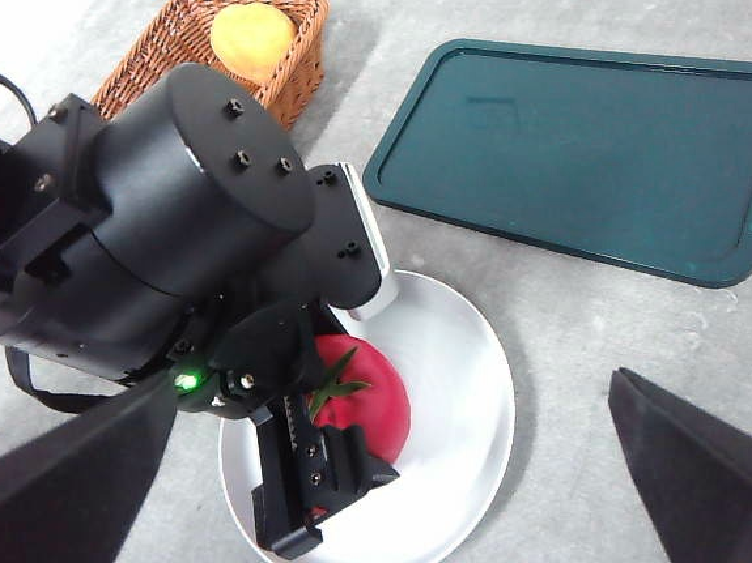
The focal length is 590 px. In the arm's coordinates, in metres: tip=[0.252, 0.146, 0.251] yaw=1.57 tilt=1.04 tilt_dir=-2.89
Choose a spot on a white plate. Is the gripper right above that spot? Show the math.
White plate: at (444, 350)
Where the gripper would land: (565, 552)
Offset right in the image ≈ -0.052 m
Offset up in the image ≈ 0.110 m
Image right, in the arm's axes = (cos(yaw), sin(yaw)) = (cos(1.57), sin(1.57)) = (0.001, 1.000)
Image up, in the arm's axes = (-sin(yaw), cos(yaw)) = (-1.000, 0.001)
Move = offset right · image right + offset up · image up = -0.052 · (0.001, 1.000) + 0.110 · (-1.000, 0.001) = (-0.110, -0.052) m
Goal = tip + move = (0.252, 0.146) + (-0.110, -0.052) = (0.142, 0.094) m
Distance to move = √((-0.110)² + (-0.052)²) = 0.122 m
Lined up (within 0.02 m)? 0.122 ≥ 0.02, so no
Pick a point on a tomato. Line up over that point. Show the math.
Tomato: at (377, 406)
Where the gripper would land: (565, 552)
Offset right in the image ≈ -0.069 m
Offset up in the image ≈ 0.056 m
Image right, in the arm's axes = (cos(yaw), sin(yaw)) = (cos(1.57), sin(1.57)) = (0.001, 1.000)
Image up, in the arm's axes = (-sin(yaw), cos(yaw)) = (-1.000, 0.001)
Move = offset right · image right + offset up · image up = -0.069 · (0.001, 1.000) + 0.056 · (-1.000, 0.001) = (-0.056, -0.069) m
Goal = tip + move = (0.252, 0.146) + (-0.056, -0.069) = (0.196, 0.077) m
Distance to move = √((-0.056)² + (-0.069)²) = 0.089 m
Lined up to begin with (within 0.02 m)? 0.089 ≥ 0.02, so no
